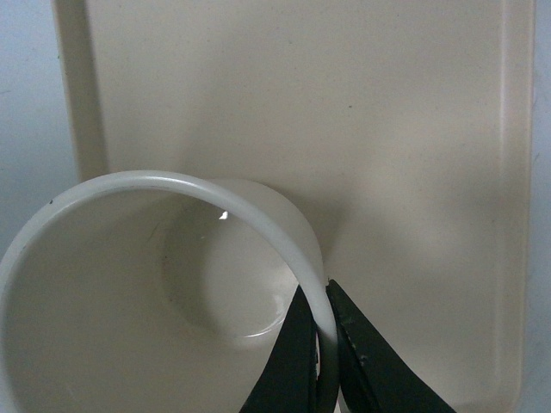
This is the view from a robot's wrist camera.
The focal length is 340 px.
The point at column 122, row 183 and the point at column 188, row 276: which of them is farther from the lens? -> point at column 188, row 276
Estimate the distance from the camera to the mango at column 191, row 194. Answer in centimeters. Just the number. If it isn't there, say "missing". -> missing
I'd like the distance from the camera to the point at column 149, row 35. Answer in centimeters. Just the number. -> 16.3
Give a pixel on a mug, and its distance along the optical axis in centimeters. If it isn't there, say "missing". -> column 156, row 184, 7.8 centimeters
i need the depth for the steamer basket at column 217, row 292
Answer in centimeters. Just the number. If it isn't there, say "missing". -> missing
